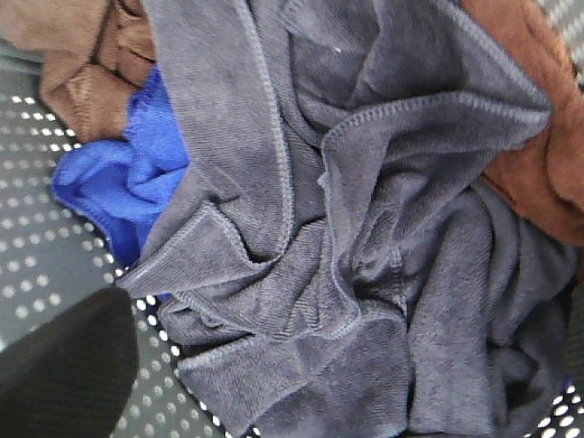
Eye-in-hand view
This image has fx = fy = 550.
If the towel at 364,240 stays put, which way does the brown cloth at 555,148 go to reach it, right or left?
Left.
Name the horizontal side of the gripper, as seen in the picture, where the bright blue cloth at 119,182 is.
Left.
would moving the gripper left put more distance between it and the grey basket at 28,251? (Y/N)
N.
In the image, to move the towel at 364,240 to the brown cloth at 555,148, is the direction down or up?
Up.
